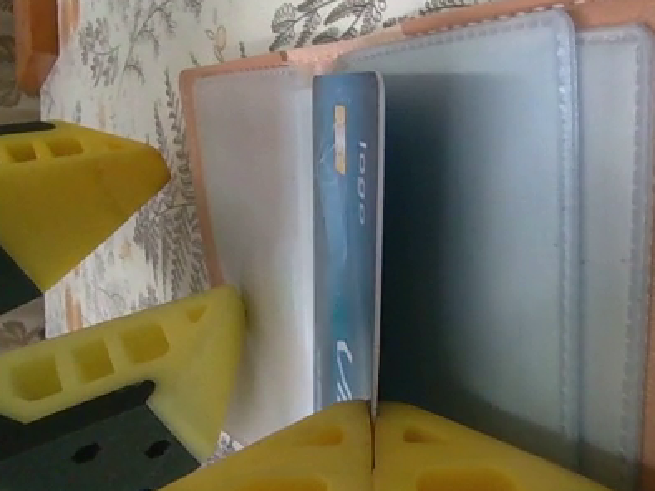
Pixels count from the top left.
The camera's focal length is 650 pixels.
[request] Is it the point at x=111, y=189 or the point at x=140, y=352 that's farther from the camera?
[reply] The point at x=111, y=189
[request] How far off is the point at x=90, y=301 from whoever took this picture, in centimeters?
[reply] Around 40 cm
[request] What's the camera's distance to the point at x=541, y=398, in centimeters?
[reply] Around 9 cm
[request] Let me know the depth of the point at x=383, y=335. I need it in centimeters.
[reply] Around 12 cm
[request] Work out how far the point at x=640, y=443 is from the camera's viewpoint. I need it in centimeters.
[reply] Around 8 cm
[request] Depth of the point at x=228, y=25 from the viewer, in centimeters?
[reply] Around 18 cm
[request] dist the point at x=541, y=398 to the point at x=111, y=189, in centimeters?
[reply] Around 16 cm
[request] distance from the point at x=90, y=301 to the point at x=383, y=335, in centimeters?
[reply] Around 32 cm
